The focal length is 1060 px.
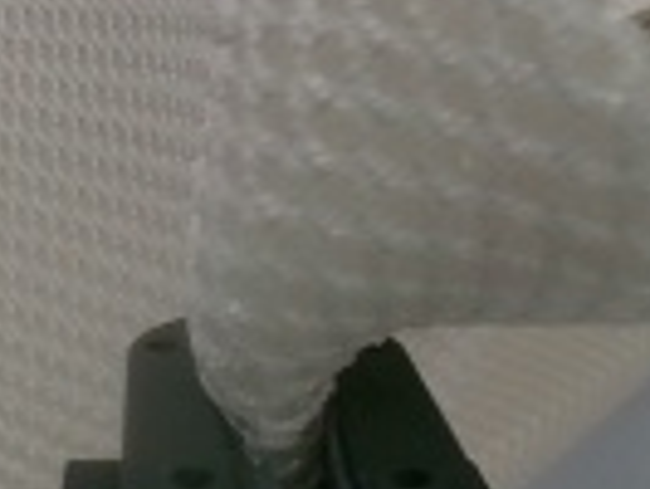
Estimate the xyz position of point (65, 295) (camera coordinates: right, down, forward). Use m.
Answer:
(-0.031, 0.006, 0.122)

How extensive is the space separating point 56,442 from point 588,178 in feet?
0.228

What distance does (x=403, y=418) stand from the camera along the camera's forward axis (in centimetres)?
8.6

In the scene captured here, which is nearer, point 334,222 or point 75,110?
point 334,222

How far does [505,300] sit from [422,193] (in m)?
0.013

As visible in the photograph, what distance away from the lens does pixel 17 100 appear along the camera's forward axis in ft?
0.445

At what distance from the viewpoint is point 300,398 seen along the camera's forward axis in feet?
0.289

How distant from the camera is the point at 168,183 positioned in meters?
0.115

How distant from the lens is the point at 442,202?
77mm

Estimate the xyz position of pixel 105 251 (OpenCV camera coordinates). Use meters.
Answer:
(-0.025, 0.001, 0.120)

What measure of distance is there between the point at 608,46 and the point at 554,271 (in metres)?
0.017

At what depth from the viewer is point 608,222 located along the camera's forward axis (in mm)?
79

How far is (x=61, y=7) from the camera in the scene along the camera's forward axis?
13.3 centimetres

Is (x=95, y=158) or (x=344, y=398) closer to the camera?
(x=344, y=398)

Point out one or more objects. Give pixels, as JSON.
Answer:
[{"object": "mesh", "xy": [100, 46]}]

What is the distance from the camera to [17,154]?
5.26 inches
